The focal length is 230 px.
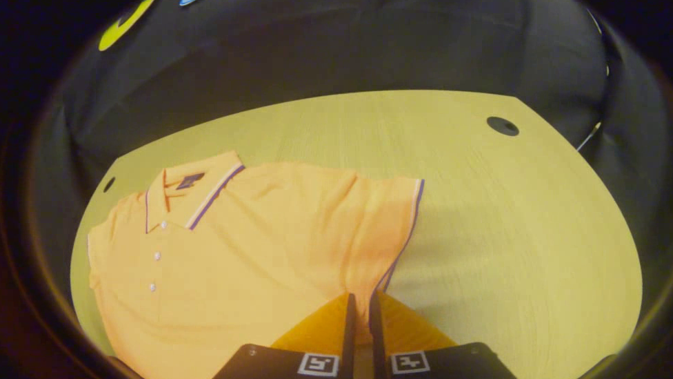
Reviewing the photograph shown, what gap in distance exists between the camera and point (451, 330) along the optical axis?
9.6 cm

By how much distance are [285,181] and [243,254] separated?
0.09 meters

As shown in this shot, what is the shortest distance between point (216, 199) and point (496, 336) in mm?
287

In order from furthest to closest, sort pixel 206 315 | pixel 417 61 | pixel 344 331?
pixel 417 61, pixel 206 315, pixel 344 331

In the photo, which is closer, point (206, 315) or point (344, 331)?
point (344, 331)

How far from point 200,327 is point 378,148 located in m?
0.27

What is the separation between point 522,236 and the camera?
0.425ft

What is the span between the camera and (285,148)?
27.7 cm

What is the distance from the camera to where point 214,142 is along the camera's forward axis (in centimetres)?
33.2

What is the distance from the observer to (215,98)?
371 mm

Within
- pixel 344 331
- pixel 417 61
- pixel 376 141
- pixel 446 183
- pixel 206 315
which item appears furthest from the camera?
pixel 417 61

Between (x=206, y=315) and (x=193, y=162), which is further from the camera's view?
(x=193, y=162)

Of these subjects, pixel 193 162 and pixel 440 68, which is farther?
pixel 440 68

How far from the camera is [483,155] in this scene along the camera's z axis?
209 mm

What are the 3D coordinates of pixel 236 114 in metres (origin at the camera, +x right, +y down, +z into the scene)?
(-0.210, -0.175, 0.401)

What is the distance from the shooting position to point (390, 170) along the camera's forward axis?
21.5cm

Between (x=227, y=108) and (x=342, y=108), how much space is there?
24.7cm

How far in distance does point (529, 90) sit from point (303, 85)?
48.5 cm

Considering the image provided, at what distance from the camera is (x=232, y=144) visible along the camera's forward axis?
0.31m

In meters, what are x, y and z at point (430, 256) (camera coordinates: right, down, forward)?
(0.066, 0.053, 0.139)

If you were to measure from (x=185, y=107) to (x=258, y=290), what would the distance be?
463mm

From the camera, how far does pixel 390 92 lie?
1.213 feet

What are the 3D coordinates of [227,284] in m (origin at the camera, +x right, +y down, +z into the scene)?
(-0.092, 0.085, 0.150)
